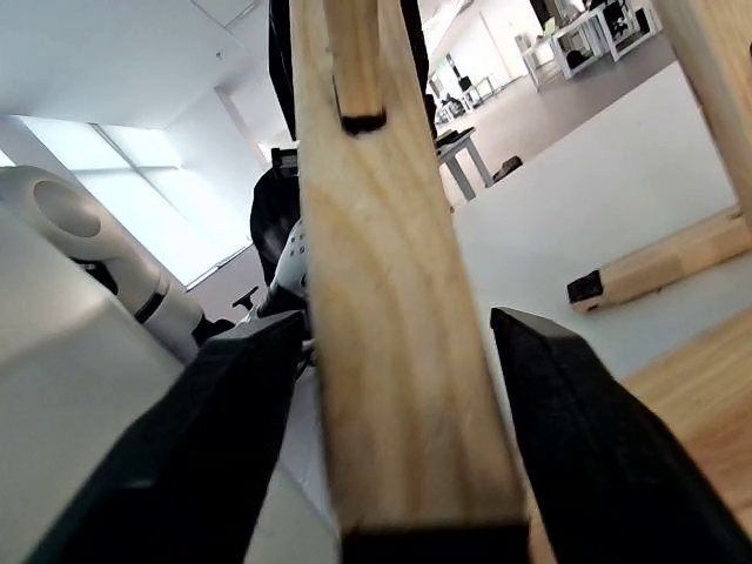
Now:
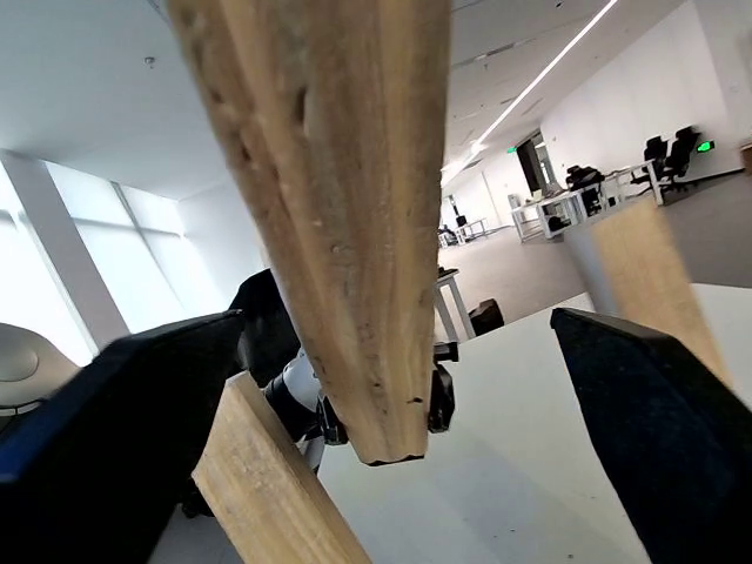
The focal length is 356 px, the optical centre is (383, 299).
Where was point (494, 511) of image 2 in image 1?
[560, 293]
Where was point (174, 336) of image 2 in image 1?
on the gripper
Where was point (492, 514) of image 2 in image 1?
[559, 294]
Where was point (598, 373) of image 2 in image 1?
on the gripper
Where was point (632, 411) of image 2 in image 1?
on the gripper
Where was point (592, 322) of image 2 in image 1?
on the gripper
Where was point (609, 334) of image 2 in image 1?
on the gripper
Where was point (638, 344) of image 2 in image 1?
on the gripper
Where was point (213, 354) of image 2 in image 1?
on the gripper
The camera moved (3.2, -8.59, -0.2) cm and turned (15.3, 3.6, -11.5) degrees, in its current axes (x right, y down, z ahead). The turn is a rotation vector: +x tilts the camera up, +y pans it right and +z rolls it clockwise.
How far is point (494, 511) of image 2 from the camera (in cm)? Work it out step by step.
Same point in image 1: (560, 293)
Lens distortion: small
Corrected for the turn = (560, 293) rotated by (-15.3, -3.6, 11.5) degrees = (528, 423)
Disparity in y = 423 - 511 = -88 px
Pixels from centre = 423 - 299 = 124 px
Depth = (focal length * move down - pixels from centre * move ahead) / disparity = (356 * (-8.59) - 124 * (-0.2)) / (-88) = (-3058.04 - (-24.8)) / (-88) = -3033.24 / (-88) = 34.5 cm
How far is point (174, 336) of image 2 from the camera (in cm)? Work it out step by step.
Same point in image 1: it moves with the camera, so can't triangulate
Estimated depth ≈ 7.1 cm
